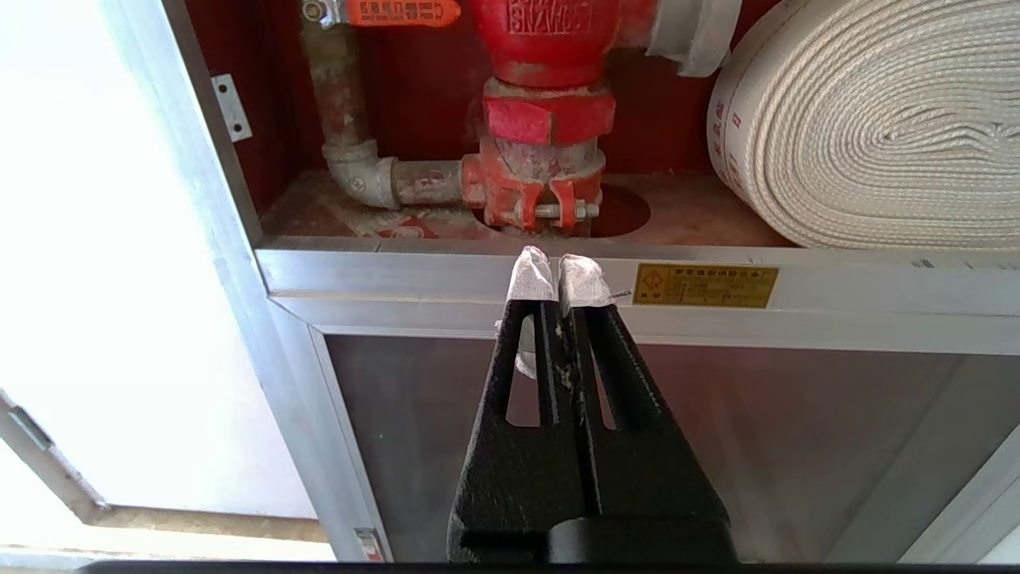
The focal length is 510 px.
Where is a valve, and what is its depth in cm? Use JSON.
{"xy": [546, 120], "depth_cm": 33.1}
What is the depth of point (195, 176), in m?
0.325
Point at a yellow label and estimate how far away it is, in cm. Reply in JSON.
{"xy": [704, 285], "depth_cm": 34.6}
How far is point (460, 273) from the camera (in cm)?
35.9
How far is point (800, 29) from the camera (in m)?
0.297
